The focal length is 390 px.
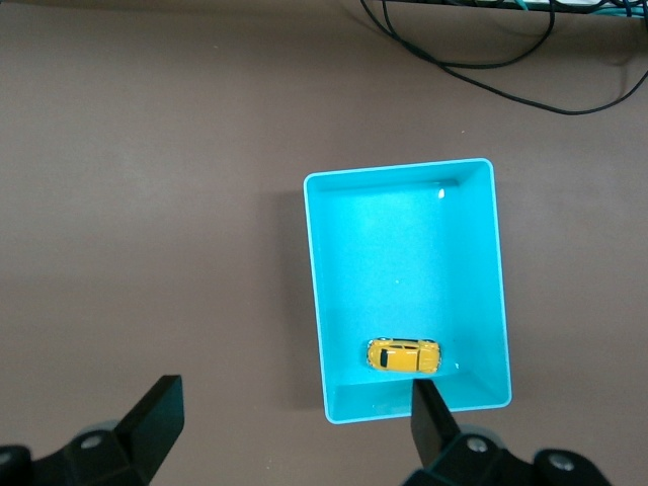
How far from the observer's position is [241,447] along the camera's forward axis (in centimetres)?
59.3

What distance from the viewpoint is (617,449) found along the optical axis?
598mm

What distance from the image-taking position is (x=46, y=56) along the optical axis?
585 mm

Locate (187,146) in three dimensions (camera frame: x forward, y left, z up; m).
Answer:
(0.588, 0.209, 0.148)

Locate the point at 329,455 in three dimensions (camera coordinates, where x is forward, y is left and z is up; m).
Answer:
(0.594, -0.005, -0.321)

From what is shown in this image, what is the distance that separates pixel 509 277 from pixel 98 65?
70.2cm

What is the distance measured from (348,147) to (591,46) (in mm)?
404

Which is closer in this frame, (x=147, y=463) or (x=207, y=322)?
(x=147, y=463)

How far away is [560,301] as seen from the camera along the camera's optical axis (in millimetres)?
596

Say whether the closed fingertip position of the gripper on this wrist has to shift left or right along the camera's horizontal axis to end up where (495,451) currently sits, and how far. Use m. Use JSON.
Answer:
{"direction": "right", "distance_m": 0.055}

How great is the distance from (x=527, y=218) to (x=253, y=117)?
44.2 centimetres

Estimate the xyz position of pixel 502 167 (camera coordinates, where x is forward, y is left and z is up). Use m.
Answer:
(0.594, -0.268, 0.117)

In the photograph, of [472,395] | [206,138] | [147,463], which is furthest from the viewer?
[206,138]

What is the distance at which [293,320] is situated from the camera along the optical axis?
1.943 feet

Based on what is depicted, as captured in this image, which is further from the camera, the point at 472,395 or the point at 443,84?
the point at 443,84

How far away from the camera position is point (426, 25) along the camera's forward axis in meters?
0.591

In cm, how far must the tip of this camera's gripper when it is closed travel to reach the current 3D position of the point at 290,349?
44.2

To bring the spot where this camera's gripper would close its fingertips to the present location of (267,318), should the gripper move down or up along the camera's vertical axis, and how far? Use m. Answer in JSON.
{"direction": "down", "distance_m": 0.052}

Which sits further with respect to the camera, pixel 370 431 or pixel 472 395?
pixel 370 431

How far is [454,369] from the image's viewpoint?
1.951 feet

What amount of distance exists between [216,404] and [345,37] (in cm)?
59.0

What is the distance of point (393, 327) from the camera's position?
1.945 feet

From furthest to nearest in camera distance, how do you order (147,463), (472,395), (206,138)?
(206,138) → (472,395) → (147,463)

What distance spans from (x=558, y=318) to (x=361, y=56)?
0.500 meters

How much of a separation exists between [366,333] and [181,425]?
0.464m

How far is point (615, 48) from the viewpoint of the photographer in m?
0.593

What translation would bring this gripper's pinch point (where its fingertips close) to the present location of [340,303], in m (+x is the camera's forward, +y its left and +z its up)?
(0.427, -0.032, -0.029)
